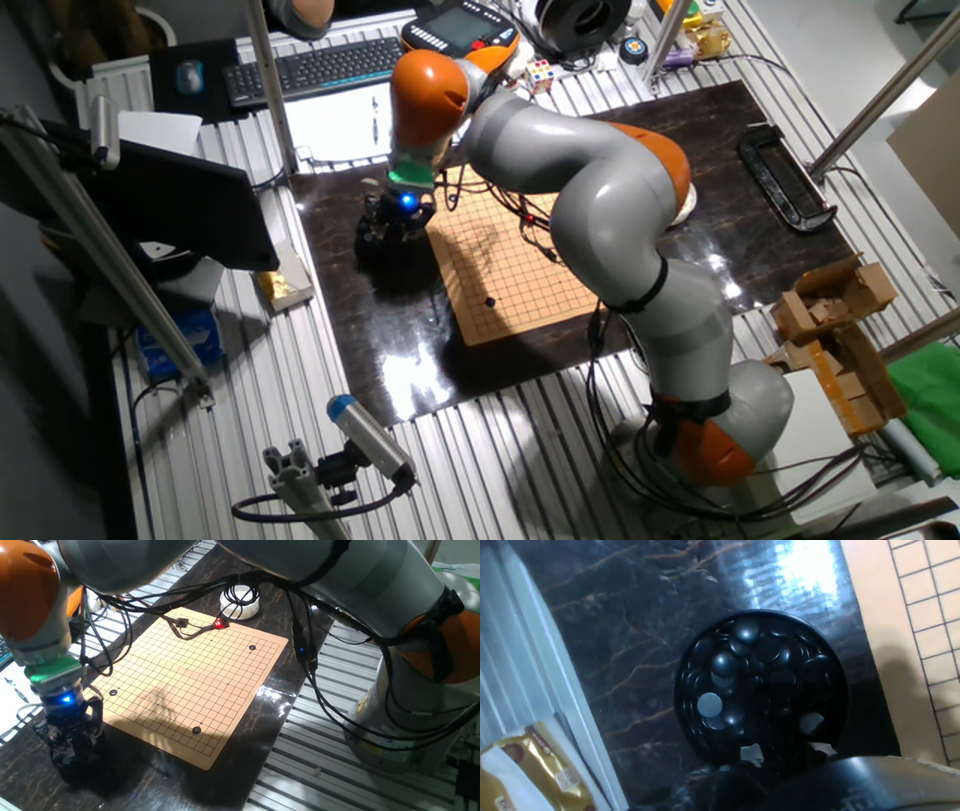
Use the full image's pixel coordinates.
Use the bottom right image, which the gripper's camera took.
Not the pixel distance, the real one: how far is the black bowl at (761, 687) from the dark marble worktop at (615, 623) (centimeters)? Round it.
15
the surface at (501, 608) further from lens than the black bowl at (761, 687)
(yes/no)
yes
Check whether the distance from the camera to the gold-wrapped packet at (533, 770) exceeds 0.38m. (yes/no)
no
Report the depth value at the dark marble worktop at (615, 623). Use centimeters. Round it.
31
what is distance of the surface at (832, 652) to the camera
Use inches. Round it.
9
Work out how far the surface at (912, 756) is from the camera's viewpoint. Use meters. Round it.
0.29
